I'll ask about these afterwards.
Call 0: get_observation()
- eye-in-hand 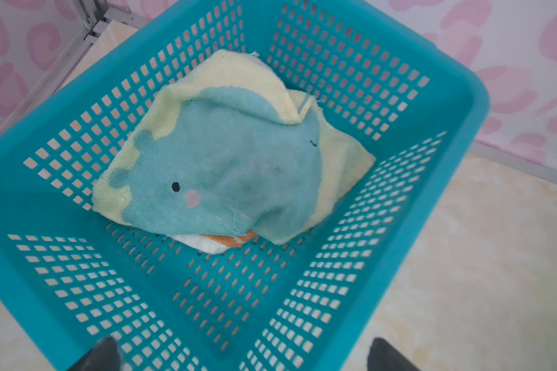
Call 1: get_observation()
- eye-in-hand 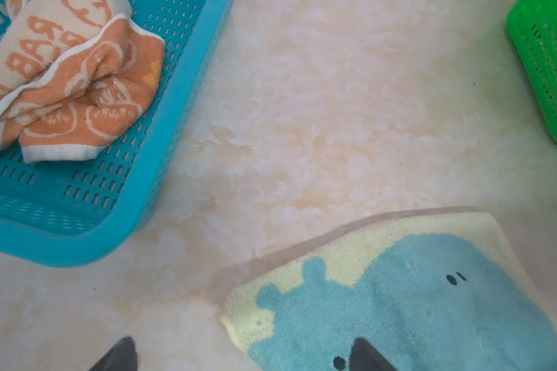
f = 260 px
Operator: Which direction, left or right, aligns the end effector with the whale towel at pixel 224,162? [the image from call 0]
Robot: left
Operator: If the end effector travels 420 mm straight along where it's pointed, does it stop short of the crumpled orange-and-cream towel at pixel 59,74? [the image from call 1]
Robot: nope
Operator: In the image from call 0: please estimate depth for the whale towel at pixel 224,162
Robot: around 243 mm
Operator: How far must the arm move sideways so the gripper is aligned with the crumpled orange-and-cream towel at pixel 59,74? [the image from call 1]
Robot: 154 mm to the left
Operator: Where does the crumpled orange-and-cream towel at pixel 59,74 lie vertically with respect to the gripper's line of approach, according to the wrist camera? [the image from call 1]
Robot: 81 mm up
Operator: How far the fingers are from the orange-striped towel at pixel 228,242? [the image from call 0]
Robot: around 162 mm
